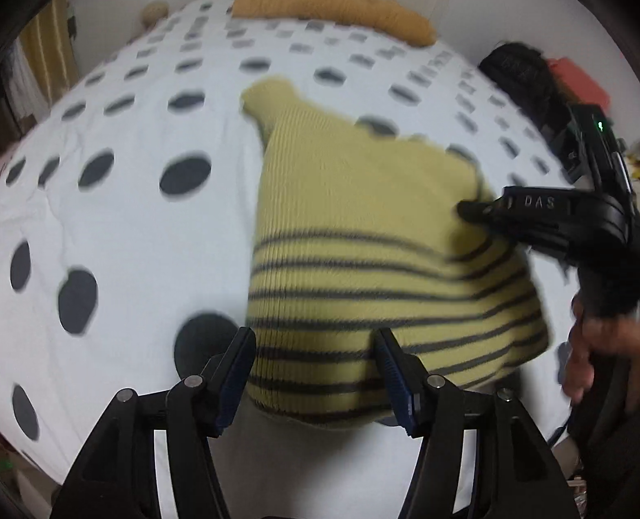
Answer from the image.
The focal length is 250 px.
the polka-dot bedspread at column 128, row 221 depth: 18.5 cm
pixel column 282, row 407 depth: 11.3 cm
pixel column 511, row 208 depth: 14.2 cm
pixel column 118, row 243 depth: 17.4 cm
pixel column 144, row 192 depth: 20.1 cm
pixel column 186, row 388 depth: 6.6 cm
